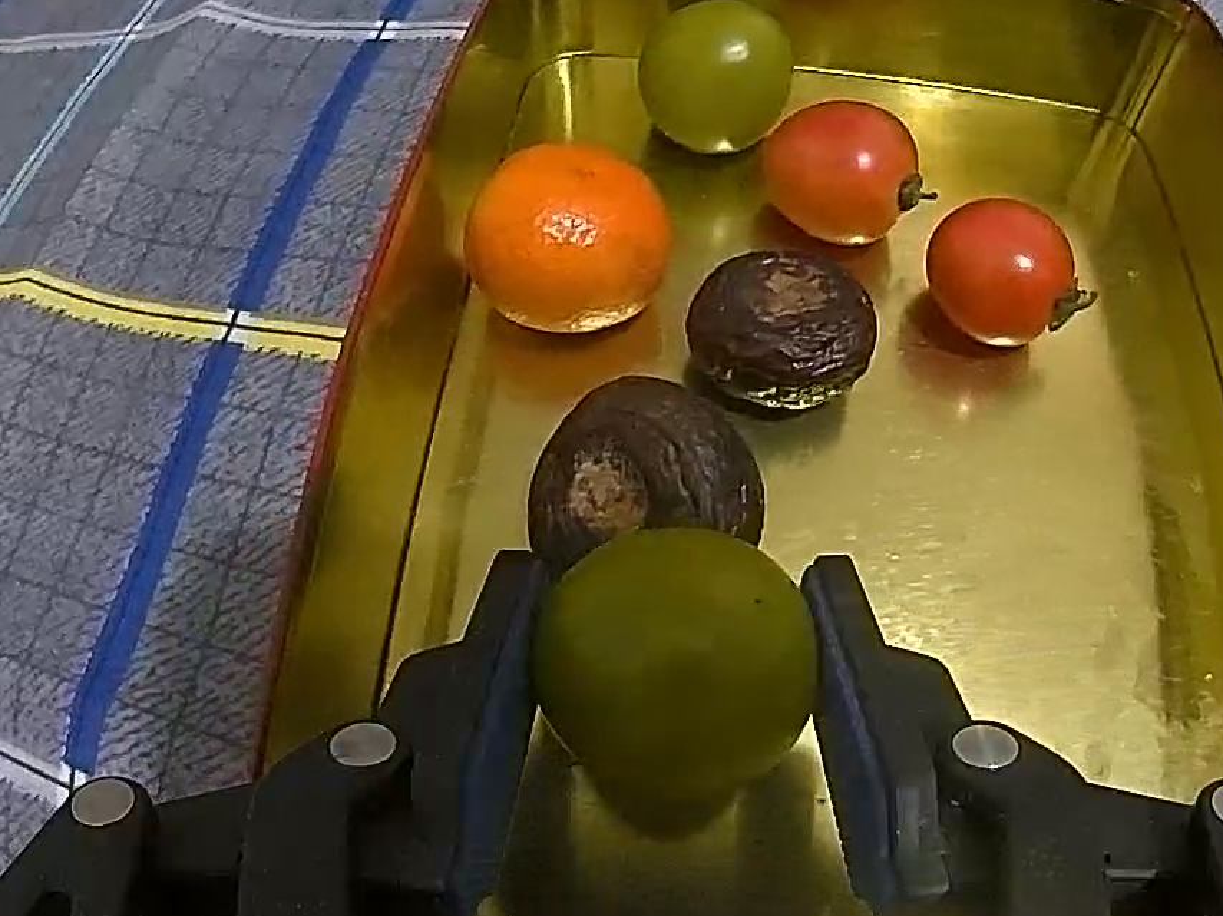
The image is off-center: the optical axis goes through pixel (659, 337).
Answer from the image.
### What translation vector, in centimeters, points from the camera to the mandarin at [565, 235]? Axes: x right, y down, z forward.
[-1.9, -2.1, 16.0]

